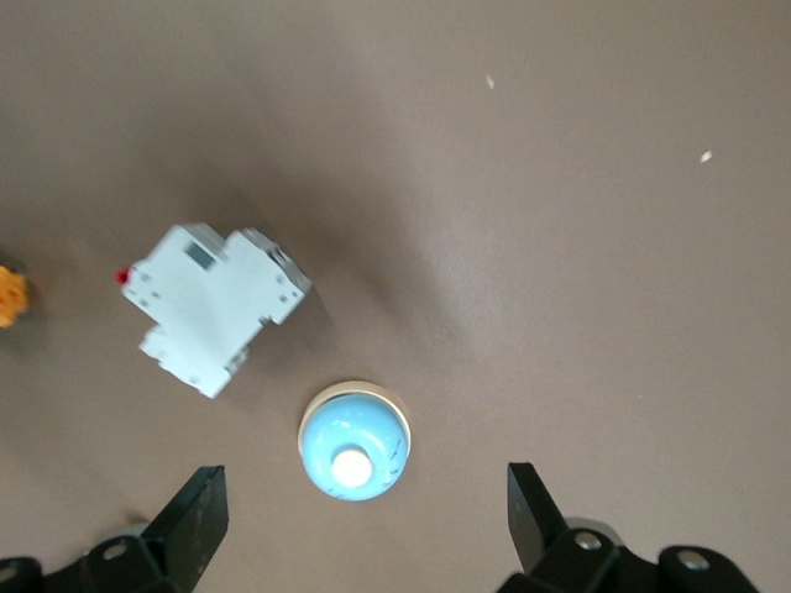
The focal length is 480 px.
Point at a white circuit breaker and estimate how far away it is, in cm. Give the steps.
Position in the image: (210, 289)
Edge pixels: (154, 248), (253, 336)
Size in pixels = sqrt((253 - 154)^2 + (336 - 248)^2) = 132 px
True size: about 6.1 cm
Depth = focal length * true size / size in pixels = 480 * 6.1 / 132 = 22.2 cm
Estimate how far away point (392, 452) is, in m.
0.250
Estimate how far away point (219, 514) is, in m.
0.143
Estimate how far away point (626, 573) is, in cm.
9.9
